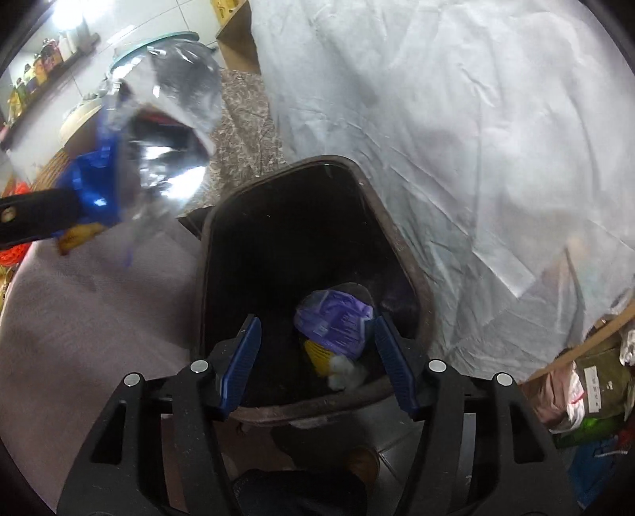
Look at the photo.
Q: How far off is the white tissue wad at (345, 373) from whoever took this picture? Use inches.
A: approx. 15.5 in
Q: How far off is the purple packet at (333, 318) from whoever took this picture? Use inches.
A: approx. 17.7 in
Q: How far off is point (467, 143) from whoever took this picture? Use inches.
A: approx. 5.6 in
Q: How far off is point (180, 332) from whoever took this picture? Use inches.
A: approx. 8.9 in
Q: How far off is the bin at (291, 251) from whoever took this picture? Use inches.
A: approx. 17.0 in
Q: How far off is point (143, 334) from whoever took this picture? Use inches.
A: approx. 6.6 in
